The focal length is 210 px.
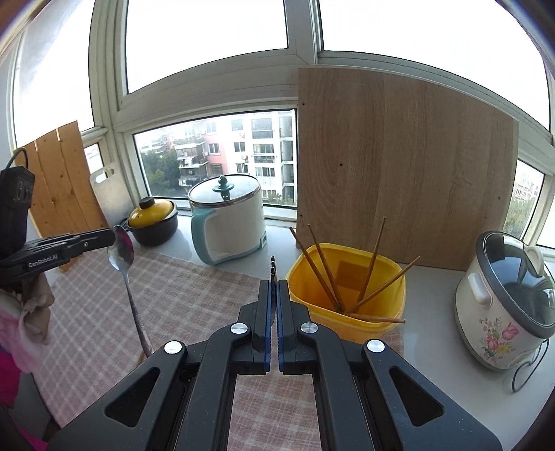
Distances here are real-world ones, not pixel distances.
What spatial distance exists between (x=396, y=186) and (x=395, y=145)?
0.09 meters

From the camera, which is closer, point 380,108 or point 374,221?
point 380,108

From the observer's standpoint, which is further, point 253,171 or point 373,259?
point 253,171

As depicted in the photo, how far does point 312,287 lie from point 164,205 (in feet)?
1.60

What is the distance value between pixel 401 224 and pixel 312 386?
36.3cm

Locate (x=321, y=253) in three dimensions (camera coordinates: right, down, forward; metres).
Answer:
(0.065, 0.031, 0.286)

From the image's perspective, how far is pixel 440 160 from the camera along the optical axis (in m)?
0.32

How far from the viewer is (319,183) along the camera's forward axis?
0.43 meters

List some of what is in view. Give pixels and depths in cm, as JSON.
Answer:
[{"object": "spoon", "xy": [121, 250], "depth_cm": 19.4}]

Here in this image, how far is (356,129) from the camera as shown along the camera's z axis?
360mm

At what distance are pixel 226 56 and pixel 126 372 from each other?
722mm

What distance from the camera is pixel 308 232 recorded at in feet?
1.61

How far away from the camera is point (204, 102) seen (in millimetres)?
455

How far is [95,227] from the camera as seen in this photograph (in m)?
0.58

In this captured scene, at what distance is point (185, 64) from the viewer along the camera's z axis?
432 mm

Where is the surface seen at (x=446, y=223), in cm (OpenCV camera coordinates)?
(38.8, -1.7, 36.1)

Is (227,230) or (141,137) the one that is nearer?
(227,230)

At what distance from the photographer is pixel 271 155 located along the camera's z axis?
0.57 m
